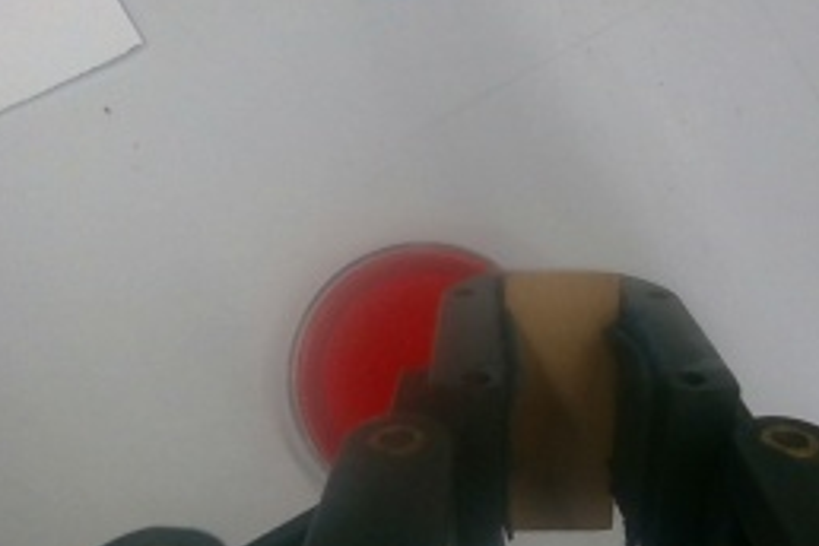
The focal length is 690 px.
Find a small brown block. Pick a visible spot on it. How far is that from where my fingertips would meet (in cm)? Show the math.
Where the fingertips would meet: at (551, 354), depth ≈ 11.2 cm
Small brown block: at (557, 411), depth ≈ 9.6 cm
Forward = object depth - fingertip depth = 9.6 - 11.2 = -1.6 cm
Right of the fingertips ≈ 0.0 cm
Down from the fingertips ≈ 0.7 cm
Straight-line distance = √(forward² + right² + down²) = √((-1.6)² + 0.0² + 0.7²) = 1.7 cm
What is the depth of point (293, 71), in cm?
21.9
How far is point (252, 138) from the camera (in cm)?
21.4
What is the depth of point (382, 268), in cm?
20.6
